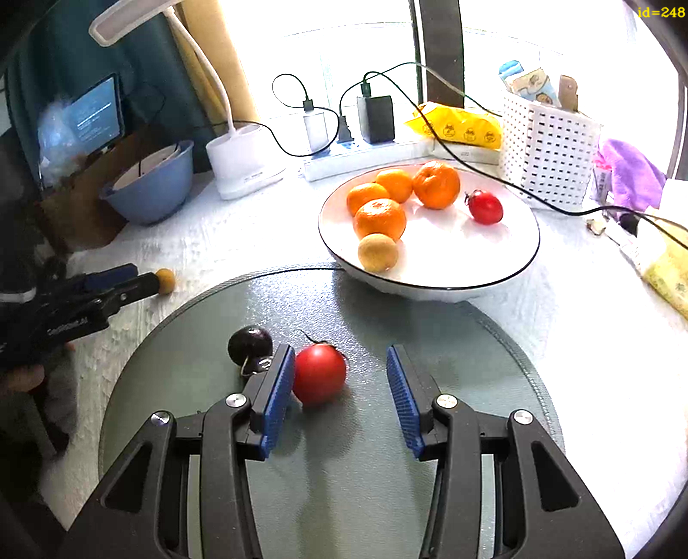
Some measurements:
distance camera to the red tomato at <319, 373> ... 12 centimeters
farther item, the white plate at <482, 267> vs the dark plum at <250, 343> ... The white plate
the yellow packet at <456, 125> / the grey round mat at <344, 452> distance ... 37 centimeters
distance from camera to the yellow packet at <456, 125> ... 28 centimeters
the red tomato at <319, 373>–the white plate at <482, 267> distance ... 13 centimeters
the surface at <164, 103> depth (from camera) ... 31 centimeters
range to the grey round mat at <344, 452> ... 11 centimeters
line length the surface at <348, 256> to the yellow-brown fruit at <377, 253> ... 2 centimeters
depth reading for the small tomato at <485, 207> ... 19 centimeters
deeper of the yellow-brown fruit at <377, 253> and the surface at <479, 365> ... The yellow-brown fruit at <377, 253>
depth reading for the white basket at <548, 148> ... 17 centimeters
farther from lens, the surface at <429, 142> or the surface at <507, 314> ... The surface at <429, 142>
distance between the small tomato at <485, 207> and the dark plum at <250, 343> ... 20 centimeters
